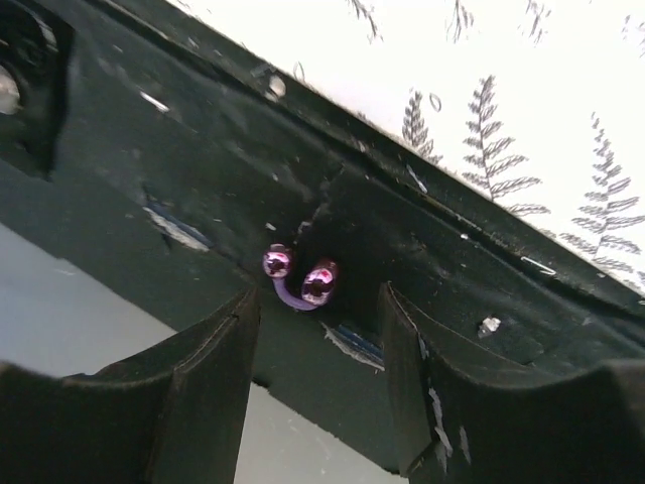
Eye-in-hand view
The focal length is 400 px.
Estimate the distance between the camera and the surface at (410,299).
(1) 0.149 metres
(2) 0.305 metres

(1)

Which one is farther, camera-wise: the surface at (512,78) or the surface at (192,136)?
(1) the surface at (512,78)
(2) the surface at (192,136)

(2)

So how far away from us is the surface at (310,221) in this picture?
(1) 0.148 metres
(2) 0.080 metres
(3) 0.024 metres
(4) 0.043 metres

(1)

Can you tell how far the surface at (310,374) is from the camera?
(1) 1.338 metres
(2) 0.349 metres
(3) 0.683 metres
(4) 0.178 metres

(4)

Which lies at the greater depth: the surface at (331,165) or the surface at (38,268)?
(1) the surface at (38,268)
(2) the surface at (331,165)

(1)

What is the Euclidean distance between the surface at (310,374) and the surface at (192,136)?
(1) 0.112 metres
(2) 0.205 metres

(1)

